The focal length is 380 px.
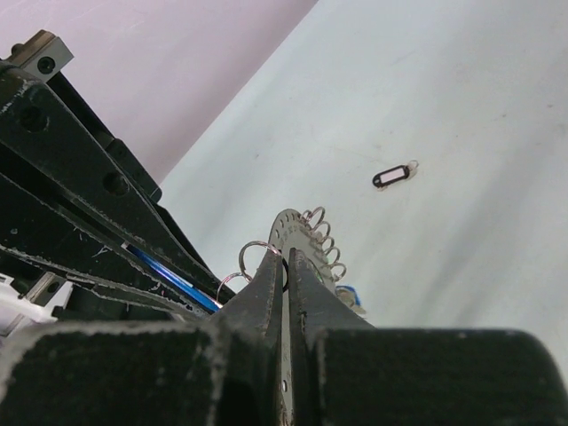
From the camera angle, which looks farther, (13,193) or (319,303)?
(13,193)

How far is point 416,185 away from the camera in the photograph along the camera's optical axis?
0.469 metres

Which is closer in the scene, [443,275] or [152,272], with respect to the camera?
[152,272]

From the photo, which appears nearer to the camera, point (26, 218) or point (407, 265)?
point (26, 218)

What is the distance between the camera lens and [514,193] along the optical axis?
40.8 cm

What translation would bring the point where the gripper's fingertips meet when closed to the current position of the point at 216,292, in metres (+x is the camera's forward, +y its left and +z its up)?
(0.005, 0.028, -0.014)

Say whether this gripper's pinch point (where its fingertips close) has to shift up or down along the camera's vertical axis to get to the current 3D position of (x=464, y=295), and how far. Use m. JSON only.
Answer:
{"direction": "down", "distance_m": 0.066}

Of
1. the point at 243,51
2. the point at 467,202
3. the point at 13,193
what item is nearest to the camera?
the point at 13,193

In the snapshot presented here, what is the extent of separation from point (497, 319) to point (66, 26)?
0.716m

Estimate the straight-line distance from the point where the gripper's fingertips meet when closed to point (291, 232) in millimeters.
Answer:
42

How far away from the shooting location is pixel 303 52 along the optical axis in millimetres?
731

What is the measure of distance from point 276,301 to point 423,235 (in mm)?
376

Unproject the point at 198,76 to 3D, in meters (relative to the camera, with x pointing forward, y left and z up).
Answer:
(0.774, 0.173, 0.275)

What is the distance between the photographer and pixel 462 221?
0.419 m

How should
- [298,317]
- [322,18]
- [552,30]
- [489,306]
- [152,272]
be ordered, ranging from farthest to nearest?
[322,18]
[552,30]
[489,306]
[152,272]
[298,317]

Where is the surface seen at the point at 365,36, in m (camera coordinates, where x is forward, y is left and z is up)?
(0.667, -0.143, 0.309)

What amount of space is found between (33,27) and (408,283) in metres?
0.645

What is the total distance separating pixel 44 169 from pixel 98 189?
0.68 inches

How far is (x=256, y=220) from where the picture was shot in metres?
0.568

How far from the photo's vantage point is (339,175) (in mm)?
537

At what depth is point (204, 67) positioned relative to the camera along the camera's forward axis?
776mm

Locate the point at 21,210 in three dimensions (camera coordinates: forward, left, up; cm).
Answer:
(11.9, 8.2, 0.1)

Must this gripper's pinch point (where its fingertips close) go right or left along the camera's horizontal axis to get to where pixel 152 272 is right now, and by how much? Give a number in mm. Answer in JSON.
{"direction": "left", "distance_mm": 51}

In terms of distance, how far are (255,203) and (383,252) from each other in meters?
0.222

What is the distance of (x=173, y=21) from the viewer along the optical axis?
2.292 ft

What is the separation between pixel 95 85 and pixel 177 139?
18.7 cm

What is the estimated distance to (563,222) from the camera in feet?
1.217
